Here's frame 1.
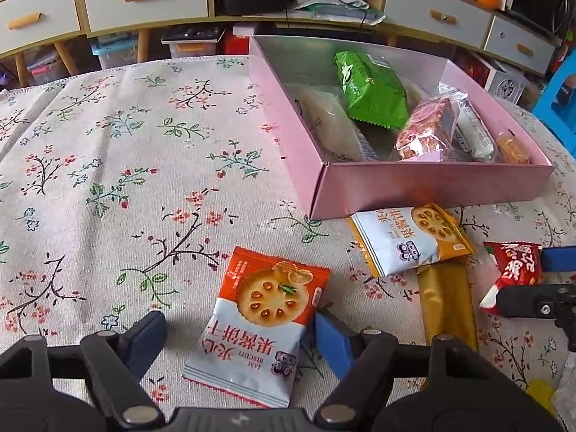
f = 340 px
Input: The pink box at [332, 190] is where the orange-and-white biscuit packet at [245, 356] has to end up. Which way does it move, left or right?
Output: right
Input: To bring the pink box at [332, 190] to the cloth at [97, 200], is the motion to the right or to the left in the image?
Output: left
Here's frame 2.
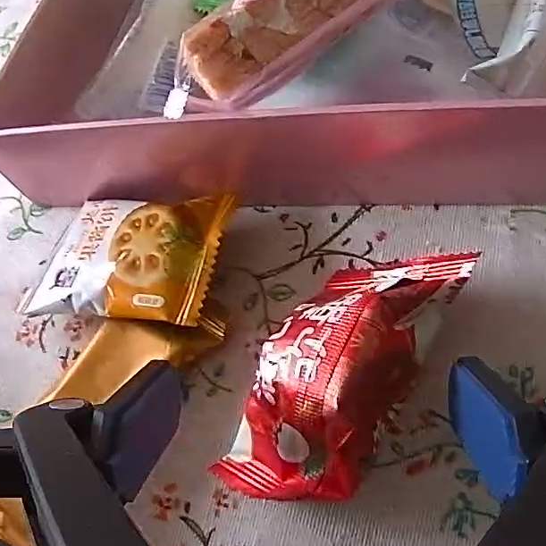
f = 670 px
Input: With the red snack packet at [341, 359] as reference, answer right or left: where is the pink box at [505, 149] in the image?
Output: right
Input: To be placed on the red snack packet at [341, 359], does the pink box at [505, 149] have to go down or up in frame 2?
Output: down
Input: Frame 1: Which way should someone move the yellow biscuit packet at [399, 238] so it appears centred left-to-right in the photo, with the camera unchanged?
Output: left
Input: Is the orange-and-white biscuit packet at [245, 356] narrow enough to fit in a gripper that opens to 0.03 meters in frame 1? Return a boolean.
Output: false
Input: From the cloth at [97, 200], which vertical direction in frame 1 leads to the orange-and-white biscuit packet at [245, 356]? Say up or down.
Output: down
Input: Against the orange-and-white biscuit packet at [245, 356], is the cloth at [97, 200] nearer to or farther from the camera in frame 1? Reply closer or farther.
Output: farther
